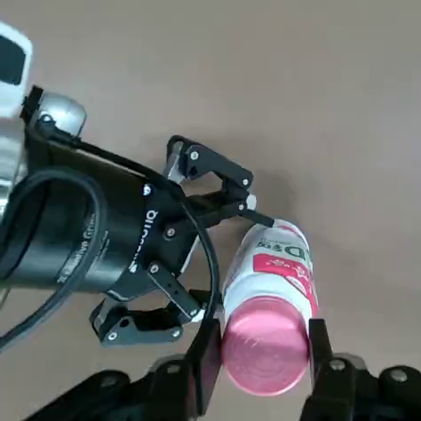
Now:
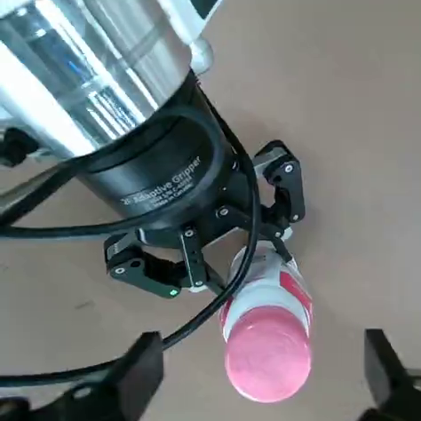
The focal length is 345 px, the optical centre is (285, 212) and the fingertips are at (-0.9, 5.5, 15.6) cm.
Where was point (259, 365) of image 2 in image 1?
[258, 362]
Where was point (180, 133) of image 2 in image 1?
[59, 194]
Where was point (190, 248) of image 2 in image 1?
[164, 282]
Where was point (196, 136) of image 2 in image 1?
[75, 188]
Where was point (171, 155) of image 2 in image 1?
[69, 214]
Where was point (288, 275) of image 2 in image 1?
[261, 255]
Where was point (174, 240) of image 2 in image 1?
[148, 283]
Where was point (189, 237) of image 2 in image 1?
[157, 272]
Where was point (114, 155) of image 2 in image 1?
[11, 249]
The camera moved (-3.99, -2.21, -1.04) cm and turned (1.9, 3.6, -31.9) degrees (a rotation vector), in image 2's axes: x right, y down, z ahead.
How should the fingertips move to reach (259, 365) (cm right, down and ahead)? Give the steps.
In image 1: (258, 362)
Lens distortion: small
Without the rotation = (258, 362) rotated by (-1.9, -3.6, 31.9) degrees = (156, 333)
Shift in x = 156 − 259 = -103 px
Pixels from centre = 156 − 285 = -129 px
Depth = (focal length × move right − pixels from centre × move ahead) ÷ shift = (345 × (-3.99) − (-129) × (-1.04)) ÷ (-103) = (-1376.55 − 134.16) ÷ (-103) = -1510.71 ÷ (-103) = 14.7 cm
Right of the camera = (x − centre x) × depth ÷ focal length = (259 − 285) × 14.7 ÷ 345 = -1.1 cm
Down from the camera = (y − centre y) × depth ÷ focal length = (365 − 212) × 14.7 ÷ 345 = 6.5 cm
Offset = (right, down, depth) − fingertips = (-1.1, 6.5, 14.7) − (-0.9, 5.5, 15.6) = (-0.2, 1.0, -0.9) cm
Would closing now pinch that exact spot? maybe
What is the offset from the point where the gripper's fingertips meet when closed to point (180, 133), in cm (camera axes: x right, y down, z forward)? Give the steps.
In image 1: (59, 194)
Lens distortion: small
Without the rotation = (59, 194) rotated by (-1.9, -3.6, 31.9) degrees = (72, 78)
Shift in x = 72 − 180 = -108 px
Pixels from centre = 72 − 285 = -213 px
Depth = (focal length × move right − pixels from centre × move ahead) ÷ shift = (345 × (-3.99) − (-213) × (-1.04)) ÷ (-108) = (-1376.55 − 221.52) ÷ (-108) = -1598.07 ÷ (-108) = 14.8 cm
Right of the camera = (x − centre x) × depth ÷ focal length = (180 − 285) × 14.8 ÷ 345 = -4.5 cm
Down from the camera = (y − centre y) × depth ÷ focal length = (133 − 212) × 14.8 ÷ 345 = -3.4 cm
Offset = (right, down, depth) − fingertips = (-4.5, -3.4, 14.8) − (-0.9, 5.5, 15.6) = (-3.6, -8.9, -0.8) cm
Would closing now pinch that exact spot? no
